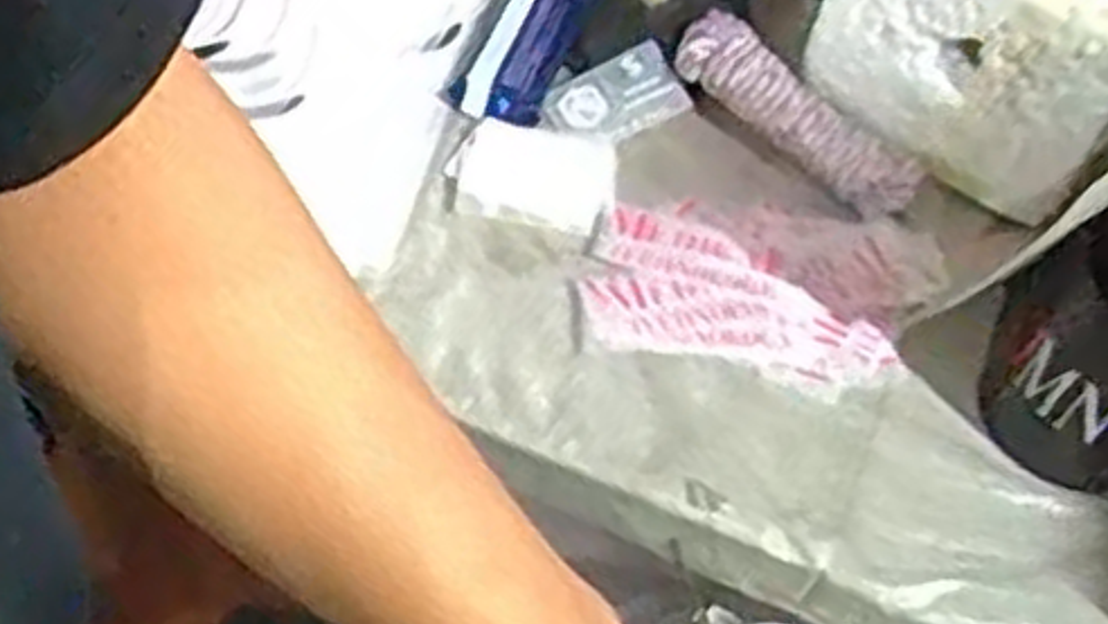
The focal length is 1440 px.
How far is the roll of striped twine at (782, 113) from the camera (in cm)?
69.0
